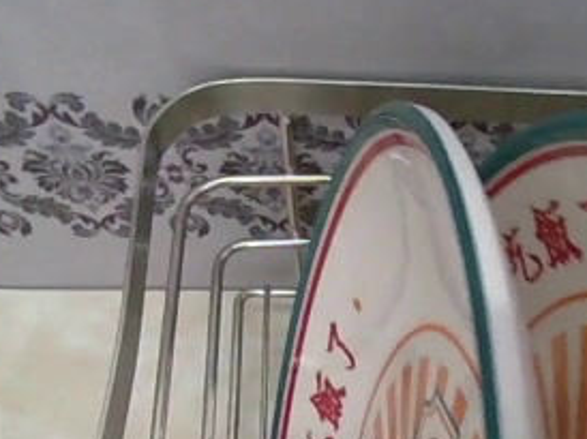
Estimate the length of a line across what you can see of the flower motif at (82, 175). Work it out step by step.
Real size ≈ 2.8 cm
Endpoints: (35, 148), (118, 196)
Size in pixels = √((118 - 35)² + (196 - 148)²) = 96 px
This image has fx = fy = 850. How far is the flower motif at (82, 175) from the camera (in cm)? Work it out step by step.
Depth = focal length × real size / size in pixels = 850 × 2.8 / 96 = 24.8 cm
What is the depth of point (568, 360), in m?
0.184
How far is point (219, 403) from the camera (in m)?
0.305
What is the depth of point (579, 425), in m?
0.179
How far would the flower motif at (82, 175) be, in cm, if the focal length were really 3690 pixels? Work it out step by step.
Depth = focal length × real size / size in pixels = 3690 × 2.8 / 96 = 107.6 cm
